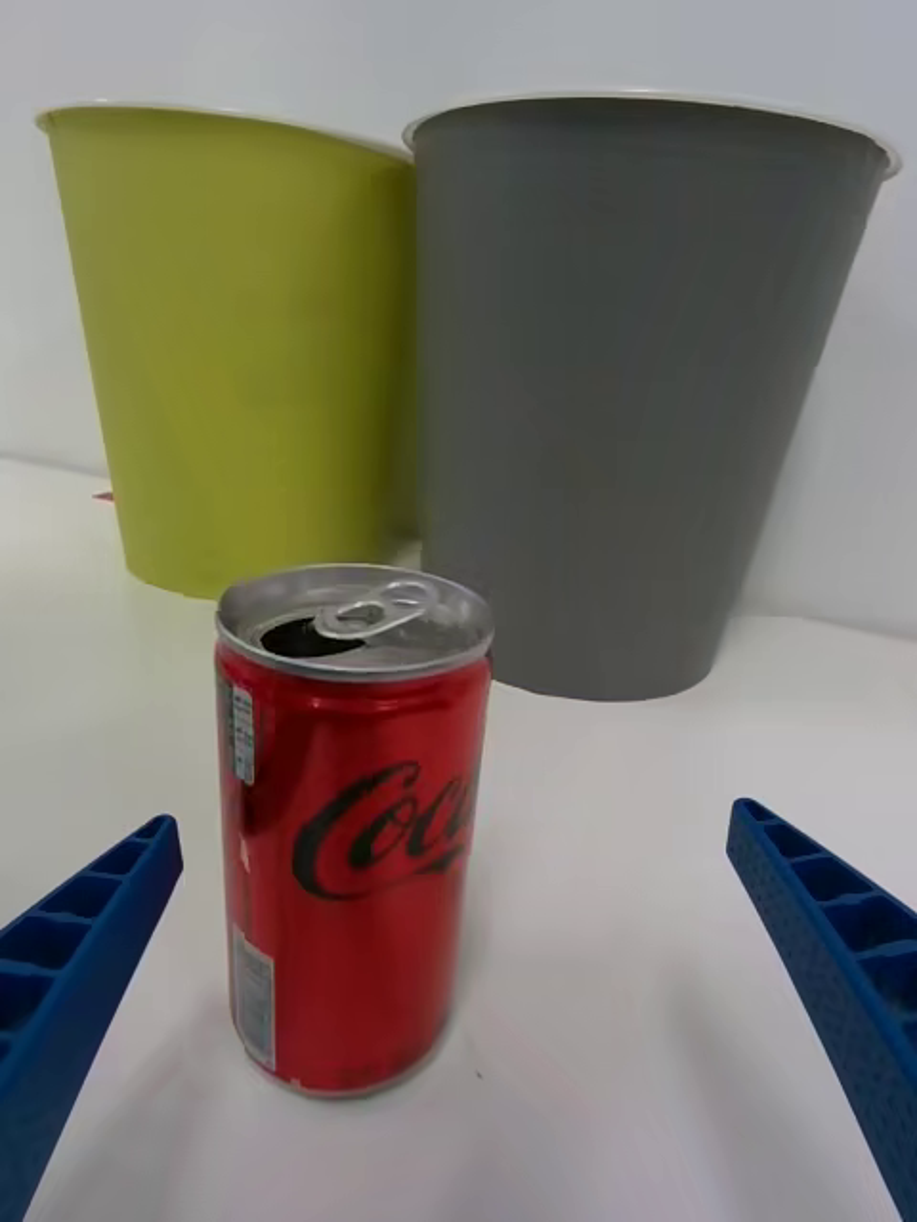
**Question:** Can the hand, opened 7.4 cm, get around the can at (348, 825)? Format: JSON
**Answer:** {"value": true}

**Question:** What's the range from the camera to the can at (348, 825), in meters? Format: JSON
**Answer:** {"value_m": 0.129}

